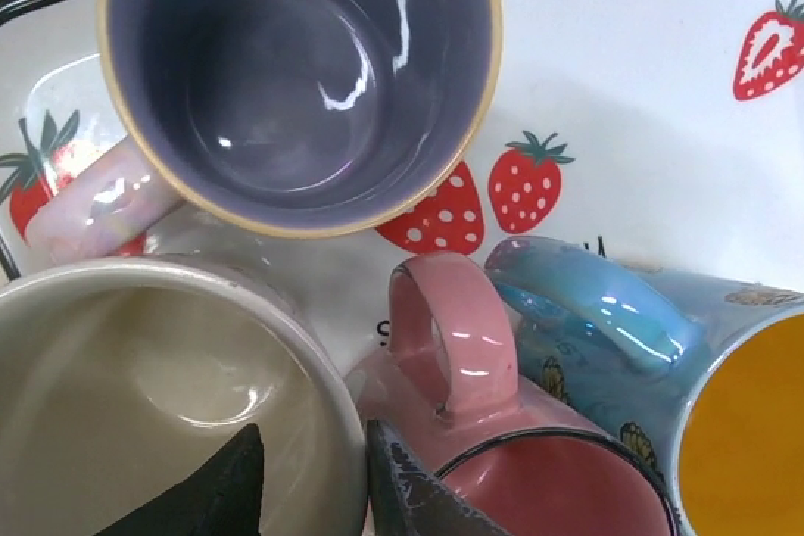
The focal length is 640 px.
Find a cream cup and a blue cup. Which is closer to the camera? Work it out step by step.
Cream cup: at (86, 423), depth: about 16.7 cm
Blue cup: at (778, 408), depth: about 20.1 cm
Compare the depths: 16.7 < 20.1
Answer: cream cup
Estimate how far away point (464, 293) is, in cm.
16.5
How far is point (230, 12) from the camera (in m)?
0.202
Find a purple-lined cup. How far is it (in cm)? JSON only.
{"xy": [292, 84], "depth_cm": 21.8}
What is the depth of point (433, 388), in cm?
17.7
